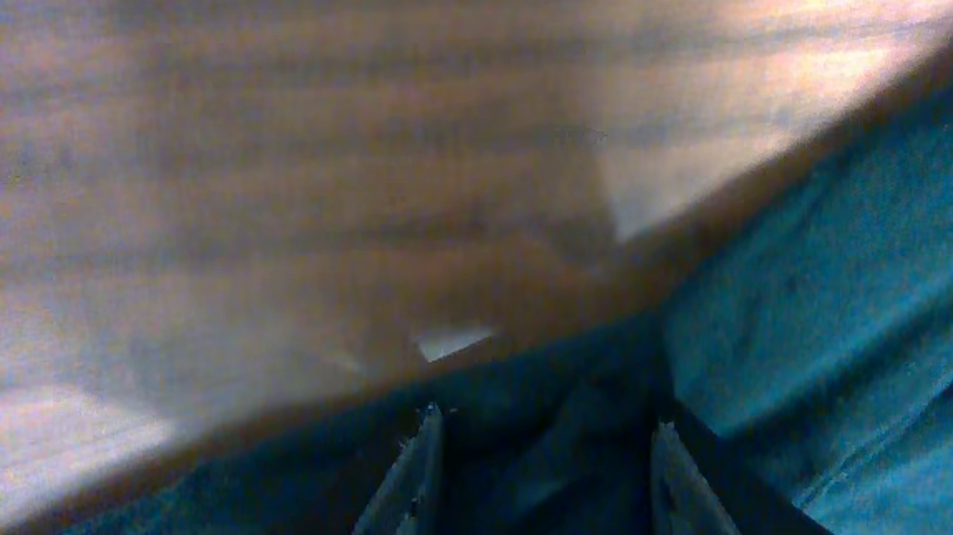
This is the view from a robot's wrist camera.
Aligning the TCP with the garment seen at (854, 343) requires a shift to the right.
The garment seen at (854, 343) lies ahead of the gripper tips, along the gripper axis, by 0.9 cm.
